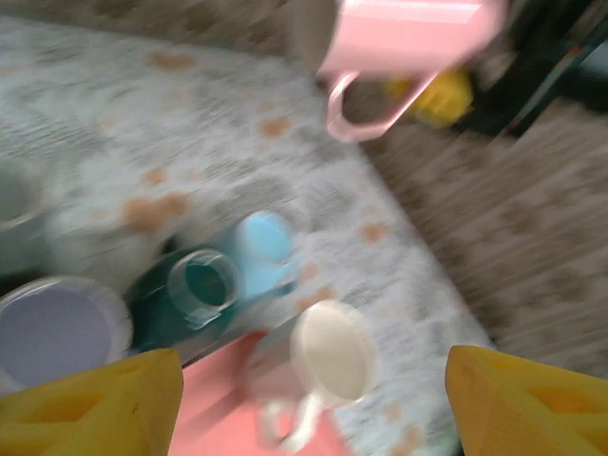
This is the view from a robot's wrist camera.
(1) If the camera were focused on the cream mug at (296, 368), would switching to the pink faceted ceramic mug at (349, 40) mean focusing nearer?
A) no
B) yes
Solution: B)
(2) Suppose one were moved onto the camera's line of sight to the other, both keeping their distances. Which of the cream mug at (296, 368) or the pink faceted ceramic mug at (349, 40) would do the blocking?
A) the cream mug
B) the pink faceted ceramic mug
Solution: B)
